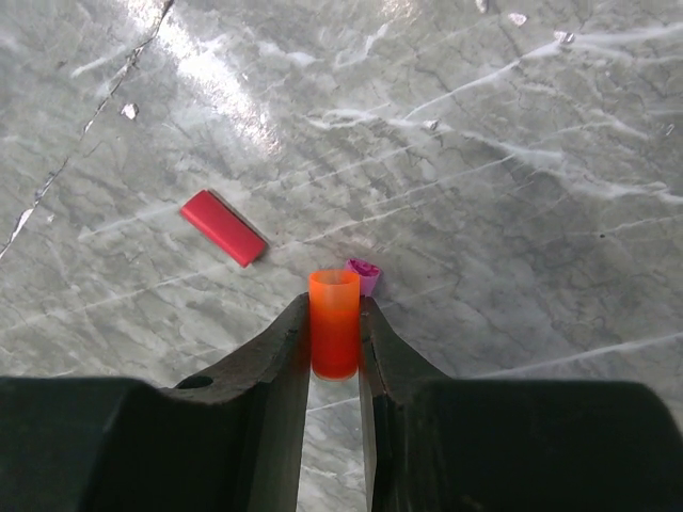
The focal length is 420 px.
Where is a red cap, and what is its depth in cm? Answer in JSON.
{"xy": [222, 227], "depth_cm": 15.0}
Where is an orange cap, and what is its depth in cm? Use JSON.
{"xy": [334, 320], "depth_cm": 13.3}
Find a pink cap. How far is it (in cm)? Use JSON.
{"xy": [365, 274], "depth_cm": 14.8}
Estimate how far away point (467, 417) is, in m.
0.032
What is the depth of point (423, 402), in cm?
3.8
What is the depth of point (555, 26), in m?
0.118
